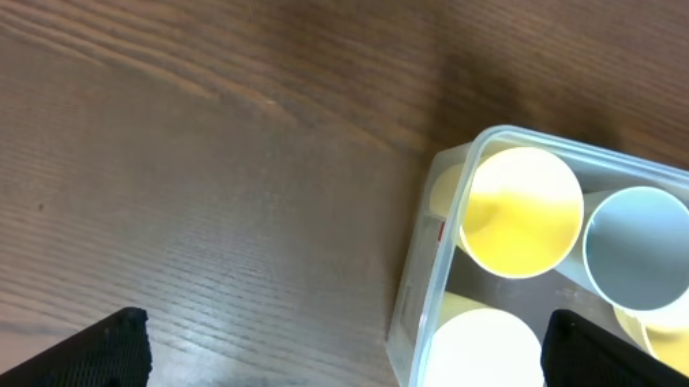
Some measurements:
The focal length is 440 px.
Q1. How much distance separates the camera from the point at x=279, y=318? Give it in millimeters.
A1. approx. 329 mm

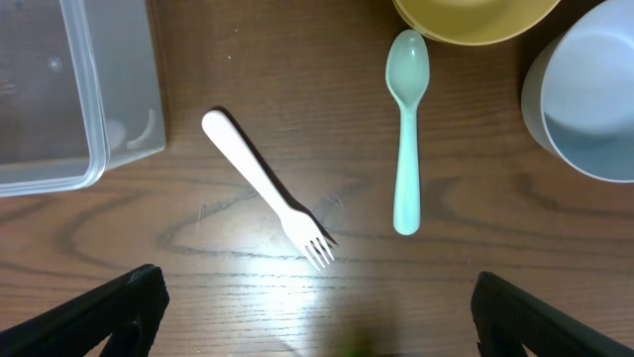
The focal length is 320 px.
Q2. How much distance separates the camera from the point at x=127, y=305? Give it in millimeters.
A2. approx. 78 mm

